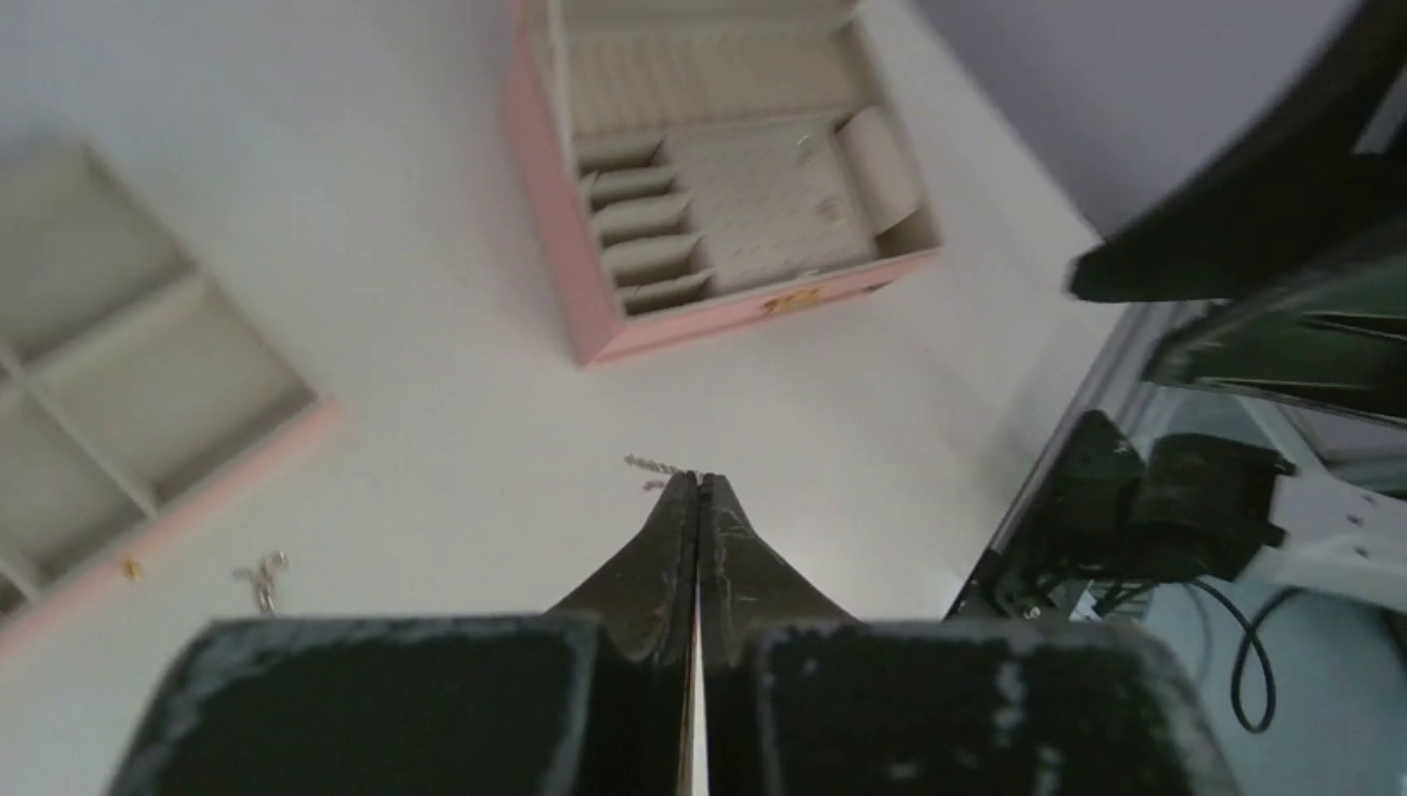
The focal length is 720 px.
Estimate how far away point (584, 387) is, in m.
0.427
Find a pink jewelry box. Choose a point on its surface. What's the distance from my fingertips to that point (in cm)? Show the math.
Where the fingertips would meet: pixel (699, 485), depth ≈ 14.9 cm
Pink jewelry box: pixel (710, 145), depth ≈ 40.7 cm
Forward = object depth − fingertip depth = 40.7 − 14.9 = 25.8 cm
Right of the fingertips ≈ 0.4 cm
Down from the fingertips ≈ -16.4 cm
Total distance = √(forward² + right² + down²) = √(25.8² + 0.4² + (-16.4)²) = 30.6 cm
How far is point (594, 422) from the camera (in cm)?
42.6
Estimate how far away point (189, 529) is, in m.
0.337
